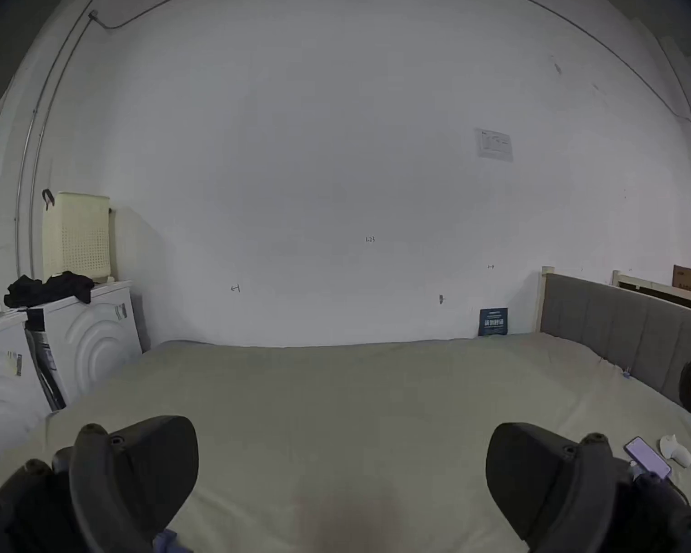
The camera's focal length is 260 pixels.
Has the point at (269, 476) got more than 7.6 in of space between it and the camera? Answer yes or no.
Yes.
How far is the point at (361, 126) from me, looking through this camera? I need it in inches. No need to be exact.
43 in.
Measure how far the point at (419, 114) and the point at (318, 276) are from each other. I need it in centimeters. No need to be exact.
93 cm.
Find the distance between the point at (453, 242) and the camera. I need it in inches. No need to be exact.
45 in.
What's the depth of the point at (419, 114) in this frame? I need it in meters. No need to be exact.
1.07 m.
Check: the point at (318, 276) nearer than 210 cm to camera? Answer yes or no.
Yes.
